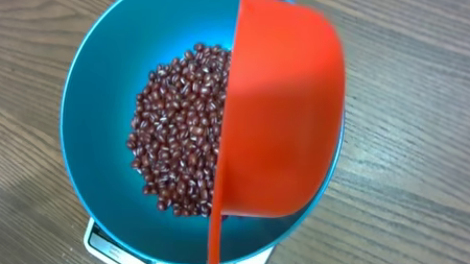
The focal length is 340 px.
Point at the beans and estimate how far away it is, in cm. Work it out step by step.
Position in the image: (177, 128)
Edges: (164, 209), (184, 53)
Size in the image = sqrt((184 - 164)^2 + (209 - 53)^2) = 157 px
Physical size ≈ 11.3 cm
Distance from the camera = focal length * physical size / size in the image = 340 * 11.3 / 157 = 24.5 cm
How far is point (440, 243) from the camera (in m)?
0.249
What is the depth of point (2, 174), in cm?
34.2
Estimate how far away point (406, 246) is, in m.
0.255
